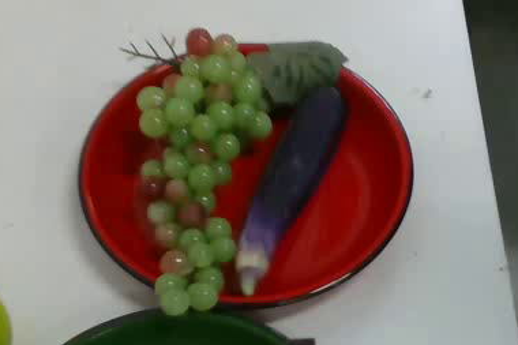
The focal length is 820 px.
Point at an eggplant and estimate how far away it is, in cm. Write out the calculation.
Position in the image: (303, 156)
Endpoints: (265, 179), (307, 199)
Apparent size = sqrt((307 - 265)**2 + (199 - 179)**2) = 47 px
Actual size ~ 3.3 cm
Distance from the camera = focal length * actual size / apparent size = 820 * 3.3 / 47 = 57.6 cm
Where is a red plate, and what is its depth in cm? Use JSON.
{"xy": [355, 213], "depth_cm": 61.9}
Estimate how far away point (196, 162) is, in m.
0.58
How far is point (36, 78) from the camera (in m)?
0.67
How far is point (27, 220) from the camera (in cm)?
60.3
